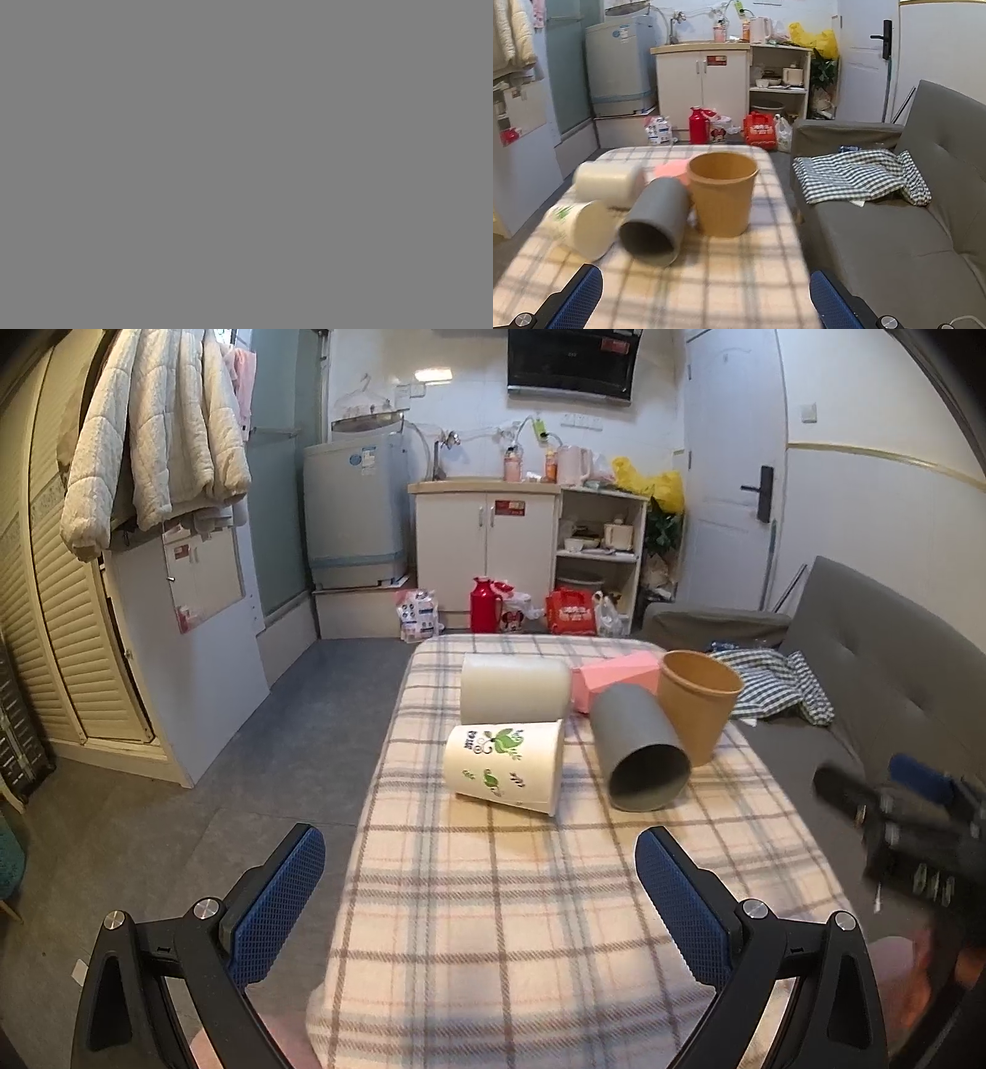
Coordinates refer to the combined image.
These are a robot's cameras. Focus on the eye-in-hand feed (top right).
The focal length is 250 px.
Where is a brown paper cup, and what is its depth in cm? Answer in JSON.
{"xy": [723, 192], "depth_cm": 27.7}
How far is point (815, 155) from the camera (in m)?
1.01
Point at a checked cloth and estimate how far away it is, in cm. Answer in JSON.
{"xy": [861, 174], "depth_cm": 77.3}
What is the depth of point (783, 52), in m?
1.77
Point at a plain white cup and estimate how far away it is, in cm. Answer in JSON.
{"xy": [606, 180], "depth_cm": 34.3}
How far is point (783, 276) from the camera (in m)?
0.26
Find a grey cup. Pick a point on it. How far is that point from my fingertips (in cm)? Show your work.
Where the fingertips would meet: pixel (710, 264), depth ≈ 12.9 cm
Grey cup: pixel (657, 220), depth ≈ 25.0 cm
Forward = object depth - fingertip depth = 25.0 - 12.9 = 12.1 cm
Right of the fingertips ≈ -5.3 cm
Down from the fingertips ≈ -1.0 cm
Distance = √(forward² + right² + down²) = √(12.1² + (-5.3)² + (-1.0)²) = 13.2 cm
